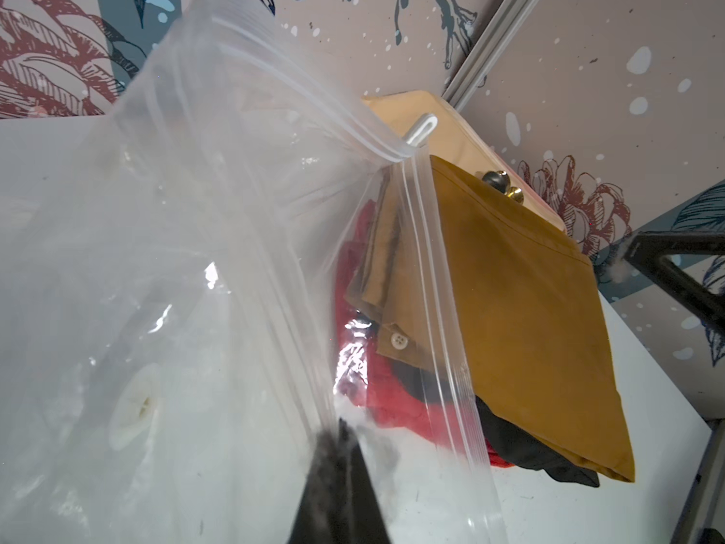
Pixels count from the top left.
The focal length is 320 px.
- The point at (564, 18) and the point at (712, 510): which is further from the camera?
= point at (564, 18)
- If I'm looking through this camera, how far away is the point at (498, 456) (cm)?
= 34.3
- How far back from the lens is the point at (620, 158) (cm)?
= 59.1
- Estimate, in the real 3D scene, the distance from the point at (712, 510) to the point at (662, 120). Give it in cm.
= 51.2
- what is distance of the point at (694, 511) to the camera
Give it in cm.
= 45.9
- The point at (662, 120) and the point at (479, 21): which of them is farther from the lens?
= point at (479, 21)
